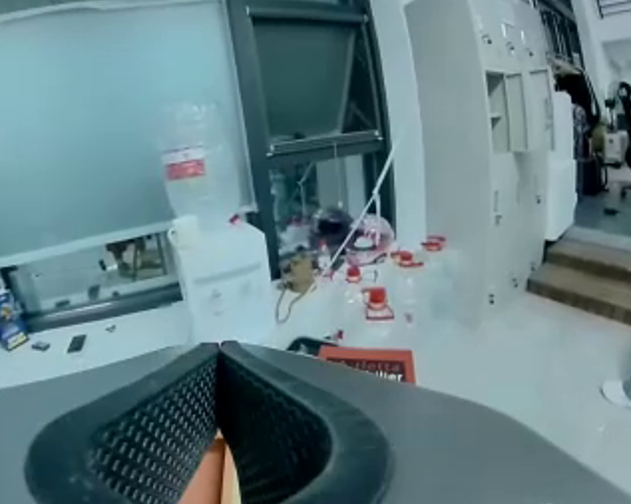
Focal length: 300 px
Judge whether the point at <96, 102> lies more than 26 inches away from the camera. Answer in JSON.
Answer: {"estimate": true}
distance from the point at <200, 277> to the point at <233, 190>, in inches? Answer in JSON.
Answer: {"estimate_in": 12.4}
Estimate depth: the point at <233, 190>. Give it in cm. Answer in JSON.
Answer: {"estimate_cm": 97.5}
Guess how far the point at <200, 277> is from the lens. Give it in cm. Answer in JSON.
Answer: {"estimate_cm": 92.6}
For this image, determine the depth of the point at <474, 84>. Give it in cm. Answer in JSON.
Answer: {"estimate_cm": 130.9}
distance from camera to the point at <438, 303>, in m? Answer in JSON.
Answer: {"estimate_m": 1.677}
